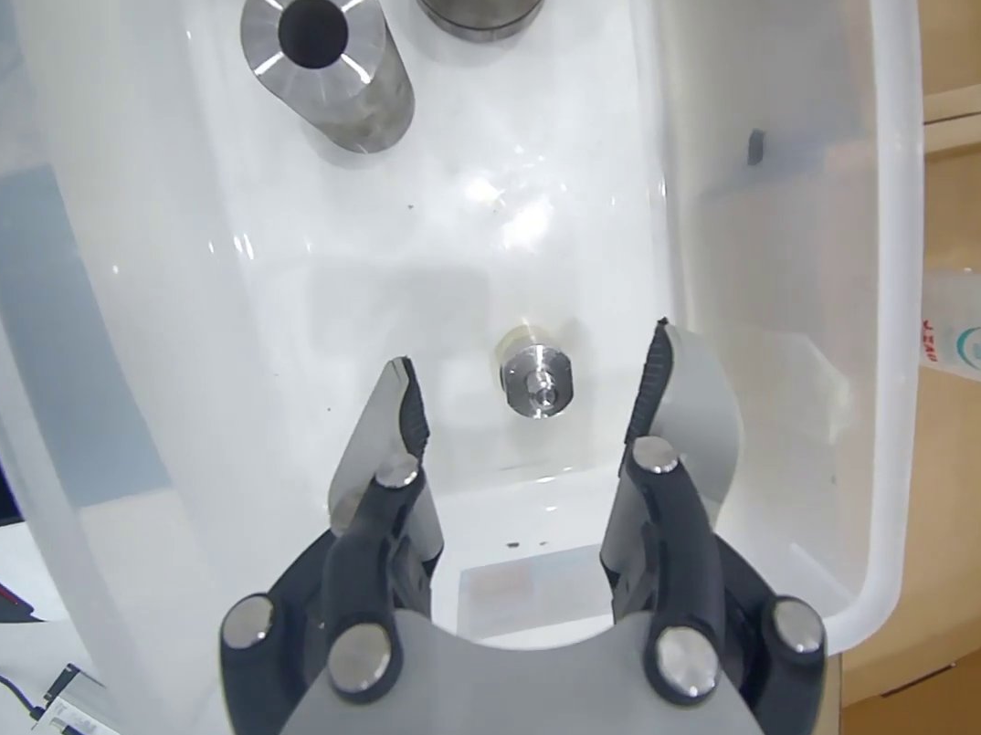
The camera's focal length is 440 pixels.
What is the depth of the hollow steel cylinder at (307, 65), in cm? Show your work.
Actual size ≈ 3.6 cm
Edge pixels: (262, 84), (389, 32)
Apparent size = √((389 − 262)² + (84 − 32)²) = 137 px
Depth = focal length × actual size ÷ apparent size = 440 × 3.6 ÷ 137 = 11.6 cm
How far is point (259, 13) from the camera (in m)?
0.108
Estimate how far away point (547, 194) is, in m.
0.174
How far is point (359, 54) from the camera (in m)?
0.112
